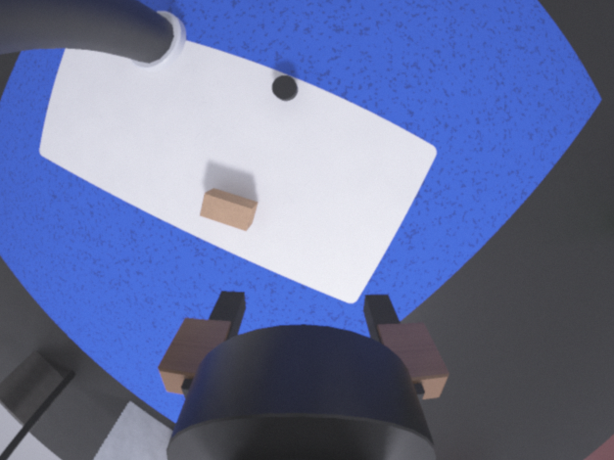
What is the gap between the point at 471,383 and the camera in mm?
1279

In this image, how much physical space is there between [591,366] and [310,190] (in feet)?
7.584

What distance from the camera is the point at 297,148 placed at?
38.5 centimetres

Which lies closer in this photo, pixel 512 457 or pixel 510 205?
pixel 510 205

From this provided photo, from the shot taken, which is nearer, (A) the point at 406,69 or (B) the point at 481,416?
(A) the point at 406,69

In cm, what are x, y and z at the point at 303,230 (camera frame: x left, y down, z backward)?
(0.5, 0.1, -41.8)

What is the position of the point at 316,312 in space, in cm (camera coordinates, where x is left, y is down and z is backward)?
(-1.5, 12.7, -45.7)

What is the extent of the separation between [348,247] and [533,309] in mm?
1292

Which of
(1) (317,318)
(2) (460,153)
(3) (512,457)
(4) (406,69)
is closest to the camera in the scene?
(4) (406,69)

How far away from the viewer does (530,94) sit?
0.337 metres

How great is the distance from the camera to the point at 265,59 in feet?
1.153

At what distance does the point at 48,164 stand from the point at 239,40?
0.407m

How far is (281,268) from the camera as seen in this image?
437mm

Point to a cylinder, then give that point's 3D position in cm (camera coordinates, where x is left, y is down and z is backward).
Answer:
(285,88), at (2.6, -17.1, -34.3)

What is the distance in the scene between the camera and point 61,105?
0.373m

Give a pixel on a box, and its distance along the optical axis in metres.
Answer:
(228, 208), 0.375 metres

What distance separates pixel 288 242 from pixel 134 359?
425 mm

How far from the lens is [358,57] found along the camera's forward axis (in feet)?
1.131

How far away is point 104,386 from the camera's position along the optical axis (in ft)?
4.771
